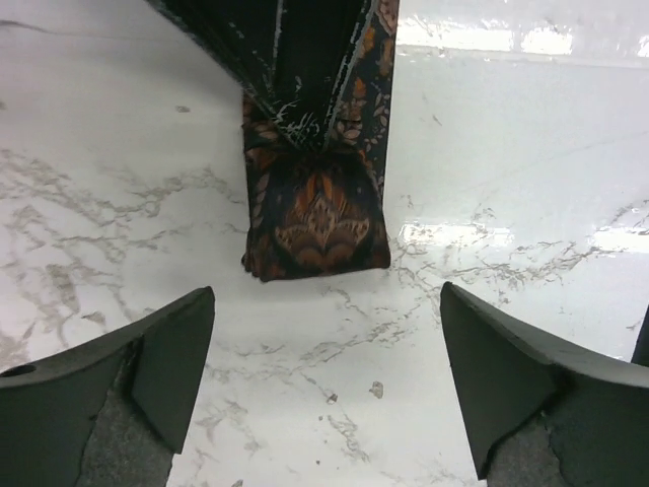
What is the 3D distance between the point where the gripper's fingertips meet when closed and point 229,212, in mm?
67

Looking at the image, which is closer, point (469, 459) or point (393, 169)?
point (393, 169)

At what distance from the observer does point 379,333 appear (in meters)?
0.207

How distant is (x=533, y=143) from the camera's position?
181 millimetres

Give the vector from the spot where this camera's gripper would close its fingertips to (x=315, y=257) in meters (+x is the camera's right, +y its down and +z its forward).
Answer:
(-0.004, -0.014, -0.005)

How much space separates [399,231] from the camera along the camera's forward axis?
191 mm

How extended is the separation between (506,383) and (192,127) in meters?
0.155

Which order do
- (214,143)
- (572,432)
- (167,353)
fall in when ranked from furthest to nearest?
(214,143) → (167,353) → (572,432)

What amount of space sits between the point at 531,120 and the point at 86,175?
0.203 meters

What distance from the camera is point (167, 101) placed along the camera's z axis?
171mm

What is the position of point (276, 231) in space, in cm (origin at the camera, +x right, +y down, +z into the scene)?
(-1.9, -0.5, 14.1)

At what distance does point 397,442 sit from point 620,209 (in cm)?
17.0

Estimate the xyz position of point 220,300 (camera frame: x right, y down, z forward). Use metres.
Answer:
(-0.055, 0.028, 0.198)

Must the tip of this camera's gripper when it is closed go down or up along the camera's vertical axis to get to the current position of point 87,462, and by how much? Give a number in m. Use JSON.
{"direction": "down", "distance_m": 0.022}

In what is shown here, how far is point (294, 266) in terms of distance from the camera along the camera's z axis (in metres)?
0.145

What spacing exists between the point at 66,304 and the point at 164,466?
12.9cm

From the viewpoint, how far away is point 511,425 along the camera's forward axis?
9.2 centimetres

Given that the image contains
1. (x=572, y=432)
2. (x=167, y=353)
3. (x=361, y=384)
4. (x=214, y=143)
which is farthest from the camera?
(x=361, y=384)

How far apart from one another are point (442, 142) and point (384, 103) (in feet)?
0.107

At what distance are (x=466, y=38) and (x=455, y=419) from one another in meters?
0.196

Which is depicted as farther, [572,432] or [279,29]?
[279,29]

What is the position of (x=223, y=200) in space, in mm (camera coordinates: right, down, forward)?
(-49, -21, 184)

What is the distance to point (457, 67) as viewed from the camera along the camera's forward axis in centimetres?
17.1

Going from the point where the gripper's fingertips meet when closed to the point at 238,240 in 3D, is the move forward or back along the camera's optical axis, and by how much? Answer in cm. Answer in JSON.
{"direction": "forward", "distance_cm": 4.0}

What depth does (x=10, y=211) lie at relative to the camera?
7.17 inches

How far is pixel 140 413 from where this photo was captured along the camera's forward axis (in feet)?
0.302

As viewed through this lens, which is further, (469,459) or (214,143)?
(469,459)
